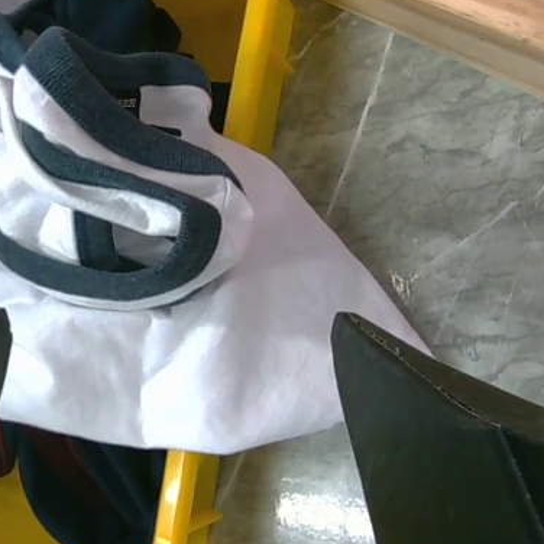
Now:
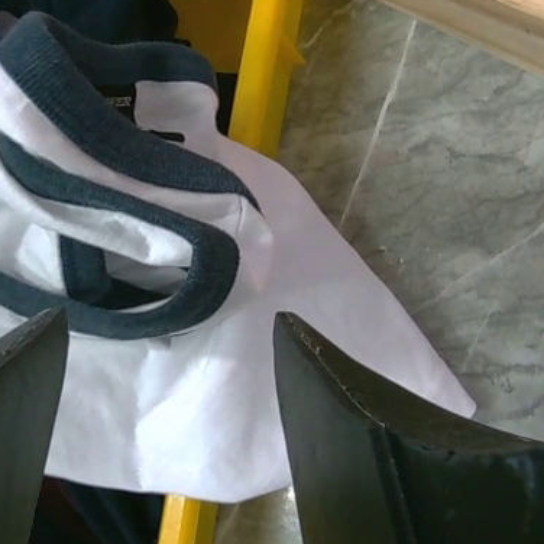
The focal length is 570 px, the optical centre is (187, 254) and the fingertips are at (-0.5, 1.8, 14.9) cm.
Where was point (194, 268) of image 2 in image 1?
[183, 230]
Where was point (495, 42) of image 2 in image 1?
[460, 50]
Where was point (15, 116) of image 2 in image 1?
[38, 110]
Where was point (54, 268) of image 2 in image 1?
[69, 242]
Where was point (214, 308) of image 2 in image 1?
[201, 268]
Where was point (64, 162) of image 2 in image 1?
[78, 148]
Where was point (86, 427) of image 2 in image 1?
[97, 389]
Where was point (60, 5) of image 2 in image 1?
[76, 23]
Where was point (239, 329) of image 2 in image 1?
[229, 298]
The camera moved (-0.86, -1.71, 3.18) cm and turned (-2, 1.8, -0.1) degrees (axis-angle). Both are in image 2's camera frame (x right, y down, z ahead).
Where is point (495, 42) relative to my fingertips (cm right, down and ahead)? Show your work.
Match in image 1: (460, 50)
Lens distortion: small
With the camera's turn undone = (460, 50) rotated by (2, -1.8, 0.1) degrees = (442, 31)
Shift in x = 442 - 495 = -53 px
Pixels from centre = 442 - 187 = 255 px
Depth = (focal length * move right - pixels from centre * move ahead) / shift = (570 * (-0.86) - 255 * 3.18) / (-53) = (-490.2 - 810.9) / (-53) = -1301.1 / (-53) = 24.5 cm
Right of the camera ≈ 13.4 cm
Down from the camera ≈ -9.2 cm
Offset = (right, down, depth) - fingertips = (13.4, -9.2, 24.5) - (-0.5, 1.8, 14.9) = (13.9, -11.0, 9.6) cm
Between the fingers? no
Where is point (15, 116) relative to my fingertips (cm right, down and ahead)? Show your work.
Match in image 1: (38, 110)
Lens distortion: small
With the camera's turn undone = (38, 110) rotated by (2, -1.8, 0.1) degrees = (17, 87)
Shift in y = 87 - 116 = -29 px
Pixels from centre = 87 - 254 = -167 px
Depth = (focal length * move down - pixels from centre * move ahead) / shift = (570 * (-1.71) - (-167) * 3.18) / (-29) = (-974.7 - (-531.06)) / (-29) = -443.64 / (-29) = 15.3 cm
Right of the camera = (x - centre x) * depth / focal length = (15 - 187) * 15.3 / 570 = -4.6 cm
Down from the camera = (y - centre y) * depth / focal length = (116 - 254) * 15.3 / 570 = -3.7 cm
Offset = (right, down, depth) - fingertips = (-4.6, -3.7, 15.3) - (-0.5, 1.8, 14.9) = (-4.1, -5.5, 0.4) cm
Between the fingers? no
